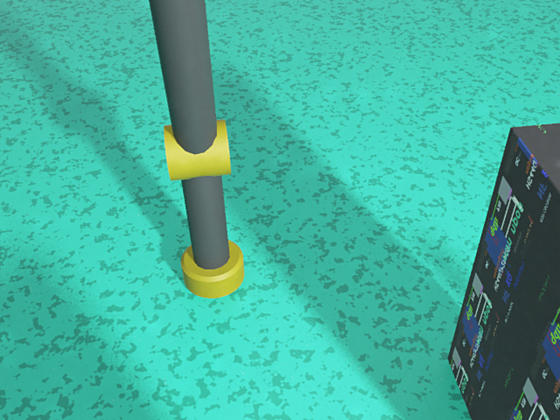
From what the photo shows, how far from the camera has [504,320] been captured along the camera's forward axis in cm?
48.4

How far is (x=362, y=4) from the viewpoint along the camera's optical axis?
129.7 cm

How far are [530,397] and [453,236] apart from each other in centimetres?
33.0

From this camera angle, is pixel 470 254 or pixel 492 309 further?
pixel 470 254

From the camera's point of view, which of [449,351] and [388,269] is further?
[388,269]

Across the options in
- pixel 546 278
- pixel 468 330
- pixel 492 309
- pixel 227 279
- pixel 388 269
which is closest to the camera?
pixel 546 278

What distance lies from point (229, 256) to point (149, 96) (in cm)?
44.6

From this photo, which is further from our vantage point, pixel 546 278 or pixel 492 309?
pixel 492 309

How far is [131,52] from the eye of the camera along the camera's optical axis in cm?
115.4

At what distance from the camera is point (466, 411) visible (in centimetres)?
58.4

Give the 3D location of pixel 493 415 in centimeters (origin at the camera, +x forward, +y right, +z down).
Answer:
(52.5, 18.2, 17.5)

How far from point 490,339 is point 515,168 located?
0.514 ft

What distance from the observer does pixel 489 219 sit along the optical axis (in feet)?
1.62

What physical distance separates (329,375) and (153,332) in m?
0.19

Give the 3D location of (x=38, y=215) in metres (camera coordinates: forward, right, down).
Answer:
(0.808, -0.318, 0.007)

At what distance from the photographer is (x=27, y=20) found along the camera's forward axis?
1268 mm

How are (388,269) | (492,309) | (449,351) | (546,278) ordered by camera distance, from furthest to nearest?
(388,269) > (449,351) > (492,309) > (546,278)

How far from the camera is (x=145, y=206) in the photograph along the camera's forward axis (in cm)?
81.7

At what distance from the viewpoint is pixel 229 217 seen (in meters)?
0.80

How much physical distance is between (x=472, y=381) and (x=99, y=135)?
25.76 inches

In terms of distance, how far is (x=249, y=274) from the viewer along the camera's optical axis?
72.2 centimetres

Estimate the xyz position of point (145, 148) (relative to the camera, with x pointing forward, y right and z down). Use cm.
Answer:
(91.8, -20.1, -9.2)

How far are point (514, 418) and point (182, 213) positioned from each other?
1.564 feet
